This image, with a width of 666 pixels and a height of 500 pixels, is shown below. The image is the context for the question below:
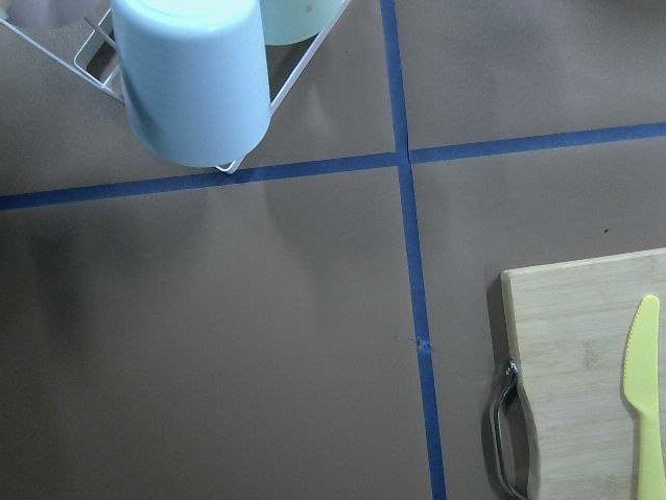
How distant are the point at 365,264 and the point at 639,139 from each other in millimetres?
214

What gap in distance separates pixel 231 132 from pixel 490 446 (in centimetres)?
28.0

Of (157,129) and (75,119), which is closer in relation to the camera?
(157,129)

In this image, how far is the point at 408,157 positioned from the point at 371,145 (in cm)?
2.8

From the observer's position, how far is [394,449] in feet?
1.145

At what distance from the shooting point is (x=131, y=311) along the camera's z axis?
13.78 inches

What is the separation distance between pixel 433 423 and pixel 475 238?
0.136 meters

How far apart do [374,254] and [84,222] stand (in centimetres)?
21.0

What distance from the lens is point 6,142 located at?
350 millimetres

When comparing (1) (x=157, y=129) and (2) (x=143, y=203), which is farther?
(2) (x=143, y=203)

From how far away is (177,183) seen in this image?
0.349 meters

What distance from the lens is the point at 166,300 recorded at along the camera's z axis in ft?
1.147

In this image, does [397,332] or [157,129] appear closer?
[157,129]

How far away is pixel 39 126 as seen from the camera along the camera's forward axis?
35.0 cm

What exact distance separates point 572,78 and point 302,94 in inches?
7.58

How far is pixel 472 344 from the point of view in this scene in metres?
0.348

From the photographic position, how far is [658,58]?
344 millimetres

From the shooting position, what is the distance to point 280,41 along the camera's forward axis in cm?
25.9

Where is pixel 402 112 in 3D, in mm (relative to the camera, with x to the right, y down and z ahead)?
(50, -98, 347)

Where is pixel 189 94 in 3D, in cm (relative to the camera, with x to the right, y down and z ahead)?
(-6.3, -6.8, 21.3)

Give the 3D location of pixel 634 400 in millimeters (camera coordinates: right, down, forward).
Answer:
(208, 104, 333)
